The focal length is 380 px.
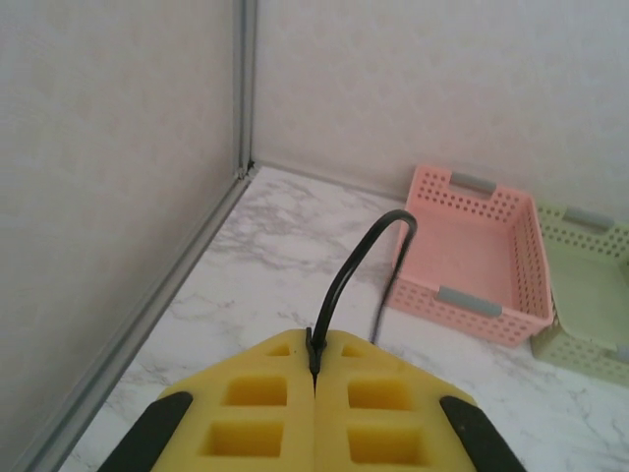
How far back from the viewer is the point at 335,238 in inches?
25.68

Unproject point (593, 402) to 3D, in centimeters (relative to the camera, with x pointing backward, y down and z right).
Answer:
(-49.2, 21.7, 36.4)

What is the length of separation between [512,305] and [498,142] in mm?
277

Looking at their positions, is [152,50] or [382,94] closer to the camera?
[152,50]

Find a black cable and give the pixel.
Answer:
[357,259]

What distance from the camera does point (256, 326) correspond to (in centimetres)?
50.9

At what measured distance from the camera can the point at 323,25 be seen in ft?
2.00

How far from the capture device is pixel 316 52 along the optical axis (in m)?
0.64

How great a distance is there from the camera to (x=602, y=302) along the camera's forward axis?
618 mm

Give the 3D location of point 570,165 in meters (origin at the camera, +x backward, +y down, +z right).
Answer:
(-0.649, -0.119, 0.441)

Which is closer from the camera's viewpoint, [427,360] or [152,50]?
[152,50]

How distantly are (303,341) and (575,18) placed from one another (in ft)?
2.11

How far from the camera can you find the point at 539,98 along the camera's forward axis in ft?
1.94

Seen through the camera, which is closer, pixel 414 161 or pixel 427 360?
pixel 427 360

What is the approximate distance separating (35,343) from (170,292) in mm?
179

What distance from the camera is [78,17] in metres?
0.32

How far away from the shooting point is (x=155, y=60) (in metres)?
0.44

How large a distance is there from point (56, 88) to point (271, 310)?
34.9 cm
